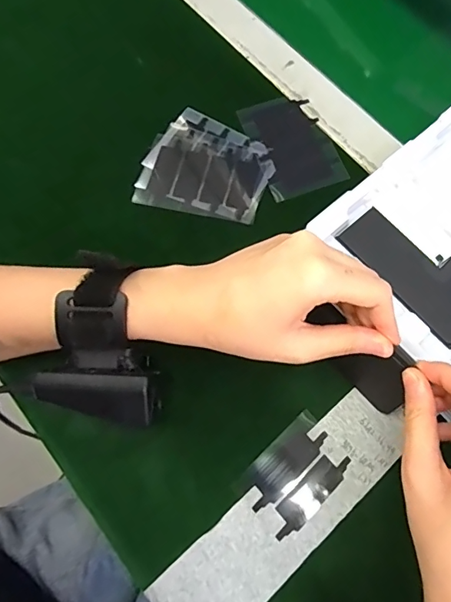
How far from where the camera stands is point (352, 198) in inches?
11.93

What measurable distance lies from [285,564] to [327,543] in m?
0.026

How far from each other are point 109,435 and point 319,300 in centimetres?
16.9

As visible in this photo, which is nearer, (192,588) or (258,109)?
(192,588)

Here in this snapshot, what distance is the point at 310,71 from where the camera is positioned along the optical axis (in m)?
0.374

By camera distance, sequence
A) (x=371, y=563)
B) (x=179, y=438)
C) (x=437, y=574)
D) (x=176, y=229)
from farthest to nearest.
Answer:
(x=176, y=229)
(x=179, y=438)
(x=371, y=563)
(x=437, y=574)

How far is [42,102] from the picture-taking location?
0.391m

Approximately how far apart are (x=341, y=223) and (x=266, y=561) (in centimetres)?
21.3

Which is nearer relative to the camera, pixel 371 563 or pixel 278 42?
pixel 371 563

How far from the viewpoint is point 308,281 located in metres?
0.215

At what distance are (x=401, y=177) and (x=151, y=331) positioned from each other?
0.675 feet

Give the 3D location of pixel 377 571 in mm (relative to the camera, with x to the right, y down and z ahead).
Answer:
(90, 153, 261)

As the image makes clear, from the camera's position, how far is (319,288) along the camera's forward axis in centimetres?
21.7

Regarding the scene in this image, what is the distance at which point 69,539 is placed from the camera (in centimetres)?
47.9

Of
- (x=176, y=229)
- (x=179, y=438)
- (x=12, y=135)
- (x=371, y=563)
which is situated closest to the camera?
(x=371, y=563)

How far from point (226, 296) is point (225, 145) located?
17.5 cm

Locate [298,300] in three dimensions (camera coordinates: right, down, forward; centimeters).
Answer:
(3.8, -0.1, 22.1)

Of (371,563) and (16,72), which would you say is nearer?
(371,563)

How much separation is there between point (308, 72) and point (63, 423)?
33.2 cm

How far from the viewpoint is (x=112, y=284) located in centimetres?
25.7

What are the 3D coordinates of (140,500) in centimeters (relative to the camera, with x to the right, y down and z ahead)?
(-4.7, 11.9, 30.0)

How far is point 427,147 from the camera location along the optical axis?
311 millimetres

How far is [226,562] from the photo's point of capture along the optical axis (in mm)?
279
